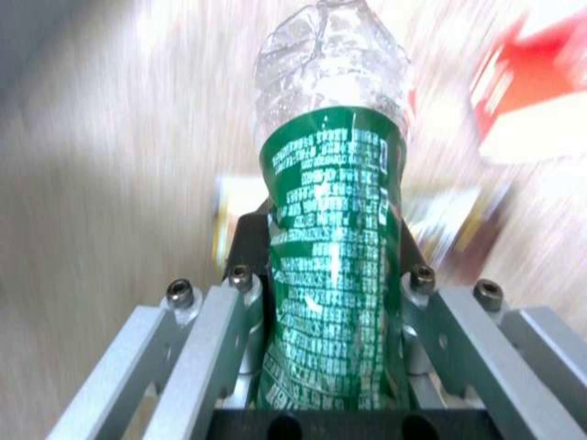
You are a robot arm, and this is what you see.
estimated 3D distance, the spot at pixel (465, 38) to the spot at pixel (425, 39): 26 mm
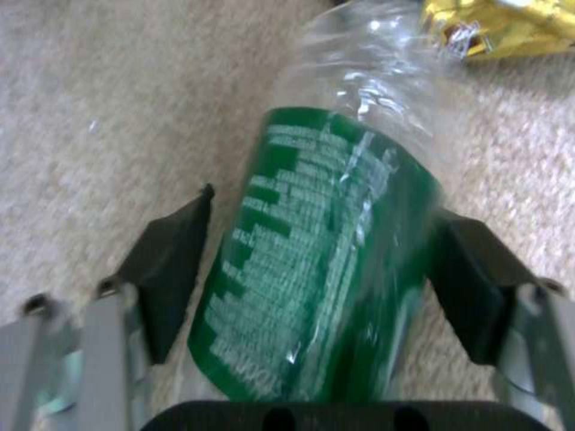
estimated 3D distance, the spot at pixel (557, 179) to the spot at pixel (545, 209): 12 mm
